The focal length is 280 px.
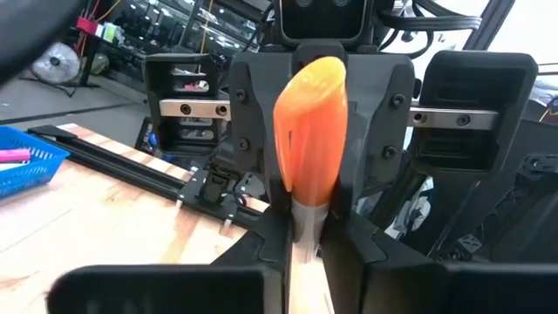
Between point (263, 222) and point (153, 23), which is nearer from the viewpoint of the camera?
point (263, 222)

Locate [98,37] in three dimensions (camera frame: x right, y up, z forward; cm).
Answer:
(-247.0, 165.3, 379.4)

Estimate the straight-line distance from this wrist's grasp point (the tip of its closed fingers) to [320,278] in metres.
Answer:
0.509

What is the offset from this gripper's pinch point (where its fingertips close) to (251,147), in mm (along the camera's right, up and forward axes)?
(-25, 25, 34)

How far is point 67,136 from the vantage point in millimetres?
604

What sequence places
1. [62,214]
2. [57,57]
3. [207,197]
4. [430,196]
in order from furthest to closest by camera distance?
[57,57] → [430,196] → [207,197] → [62,214]

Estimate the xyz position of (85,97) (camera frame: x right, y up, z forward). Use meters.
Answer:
(-2.551, 0.813, 3.643)

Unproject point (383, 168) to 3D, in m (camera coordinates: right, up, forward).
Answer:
(0.050, -0.004, 0.139)

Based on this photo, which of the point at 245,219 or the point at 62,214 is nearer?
the point at 62,214

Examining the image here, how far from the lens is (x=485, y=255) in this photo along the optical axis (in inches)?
26.74

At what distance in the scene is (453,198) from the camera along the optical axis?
233.3 centimetres

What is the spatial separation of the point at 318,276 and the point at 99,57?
4.821 metres

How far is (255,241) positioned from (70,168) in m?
0.608

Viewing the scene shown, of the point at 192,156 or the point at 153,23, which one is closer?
the point at 192,156

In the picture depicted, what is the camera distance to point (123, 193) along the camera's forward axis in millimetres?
535

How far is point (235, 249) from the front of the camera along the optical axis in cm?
6.5

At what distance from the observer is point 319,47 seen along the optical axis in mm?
144

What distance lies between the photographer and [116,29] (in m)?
3.859

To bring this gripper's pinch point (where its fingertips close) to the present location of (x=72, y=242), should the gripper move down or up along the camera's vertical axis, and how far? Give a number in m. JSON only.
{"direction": "down", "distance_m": 0.091}

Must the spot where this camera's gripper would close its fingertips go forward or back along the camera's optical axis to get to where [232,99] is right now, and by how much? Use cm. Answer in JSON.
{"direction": "forward", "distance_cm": 2.6}

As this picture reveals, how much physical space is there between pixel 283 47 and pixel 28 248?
39.4cm

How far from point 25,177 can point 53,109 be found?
3284 millimetres

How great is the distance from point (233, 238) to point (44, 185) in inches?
13.01

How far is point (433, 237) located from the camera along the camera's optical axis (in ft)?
7.614

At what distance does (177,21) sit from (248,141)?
4687 millimetres

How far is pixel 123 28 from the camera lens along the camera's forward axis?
397.7cm

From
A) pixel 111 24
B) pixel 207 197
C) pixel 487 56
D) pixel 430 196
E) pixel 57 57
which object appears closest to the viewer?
pixel 487 56
